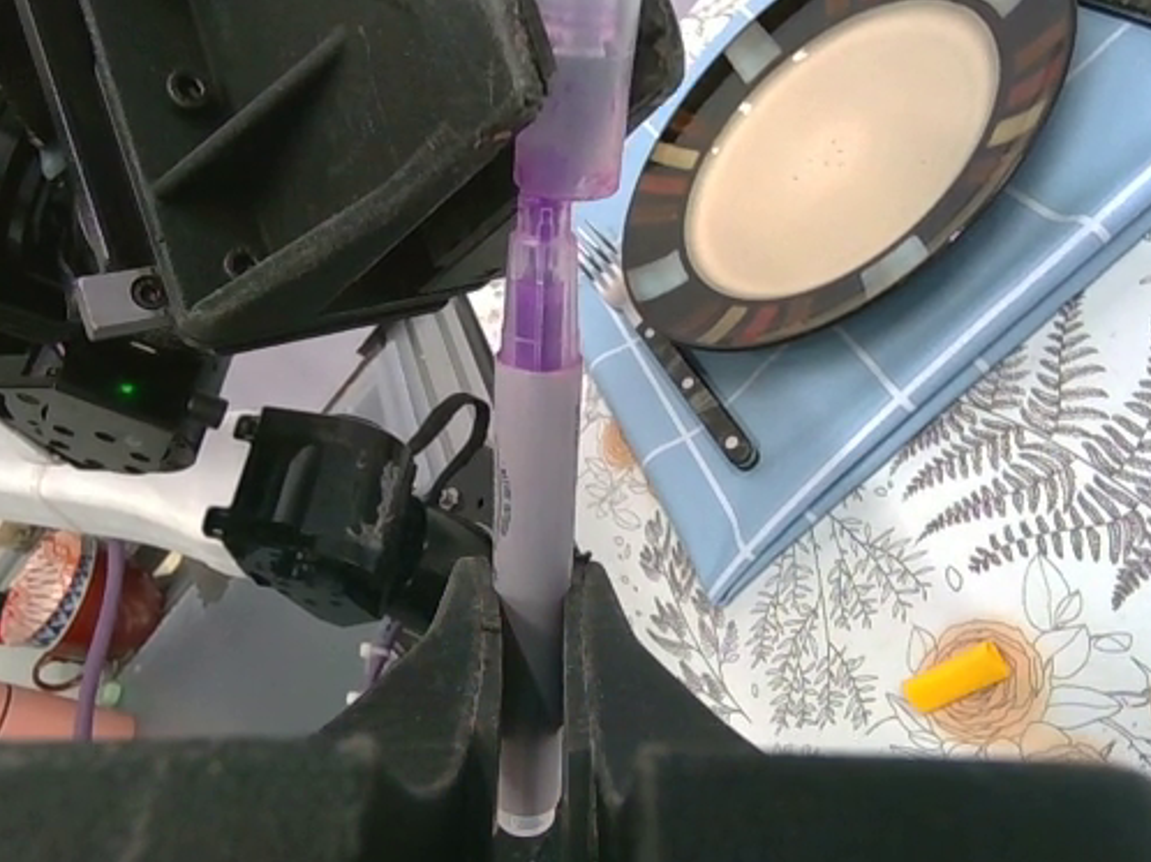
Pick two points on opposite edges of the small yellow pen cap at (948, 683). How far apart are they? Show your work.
Physical size ≈ 3.1 cm
Endpoints: (911, 702), (1002, 656)
Size in the image = sqrt((1002 - 911)^2 + (702 - 656)^2) = 102 px
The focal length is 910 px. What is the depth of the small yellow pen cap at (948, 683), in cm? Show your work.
Depth = focal length * physical size / size in the image = 910 * 3.1 / 102 = 27.7 cm
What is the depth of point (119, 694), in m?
0.837
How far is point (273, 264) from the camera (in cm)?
12.7
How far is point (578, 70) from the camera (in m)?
0.094
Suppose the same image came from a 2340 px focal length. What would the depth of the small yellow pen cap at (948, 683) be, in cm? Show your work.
Depth = focal length * physical size / size in the image = 2340 * 3.1 / 102 = 71.1 cm
